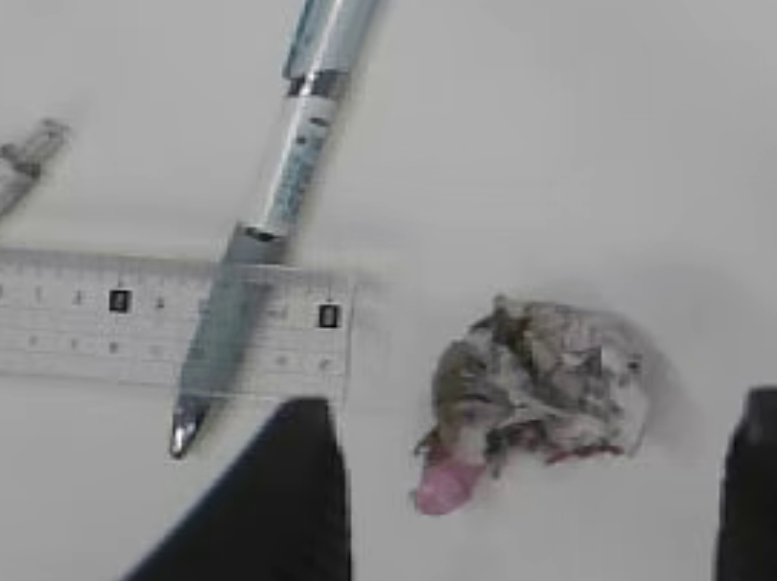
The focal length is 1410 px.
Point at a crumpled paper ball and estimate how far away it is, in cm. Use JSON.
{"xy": [539, 372], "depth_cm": 30.3}
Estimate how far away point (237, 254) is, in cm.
32.3
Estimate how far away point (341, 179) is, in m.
0.33
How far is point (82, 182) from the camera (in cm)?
34.2
